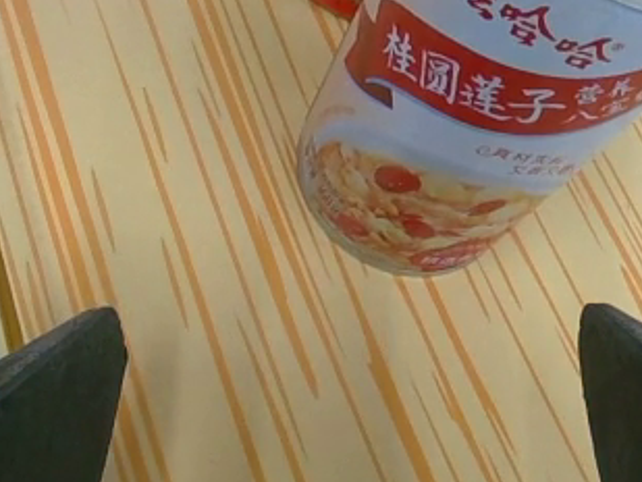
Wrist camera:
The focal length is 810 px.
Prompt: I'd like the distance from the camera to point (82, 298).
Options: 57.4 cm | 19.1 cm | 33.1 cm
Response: 19.1 cm

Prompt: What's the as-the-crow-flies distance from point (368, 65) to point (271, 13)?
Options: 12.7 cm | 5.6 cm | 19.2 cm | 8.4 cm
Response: 8.4 cm

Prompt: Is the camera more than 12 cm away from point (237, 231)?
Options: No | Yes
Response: Yes

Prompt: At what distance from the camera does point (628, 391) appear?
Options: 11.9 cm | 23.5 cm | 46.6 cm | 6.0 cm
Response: 11.9 cm

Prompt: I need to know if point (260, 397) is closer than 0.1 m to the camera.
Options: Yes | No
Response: No

